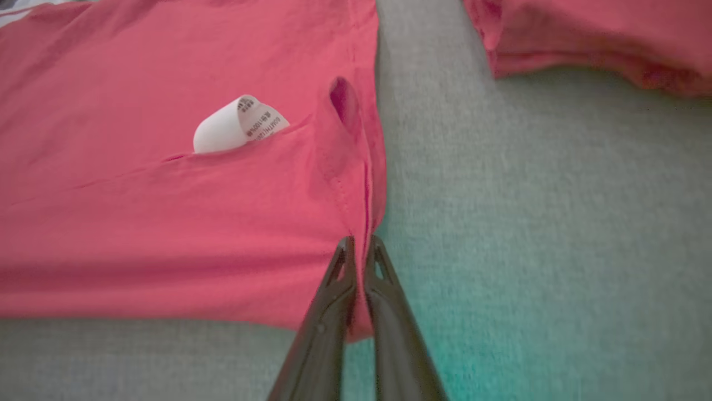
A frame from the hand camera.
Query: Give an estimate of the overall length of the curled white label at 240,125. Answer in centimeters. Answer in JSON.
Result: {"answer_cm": 3.9}
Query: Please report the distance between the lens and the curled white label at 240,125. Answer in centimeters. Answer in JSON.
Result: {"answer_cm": 11.7}
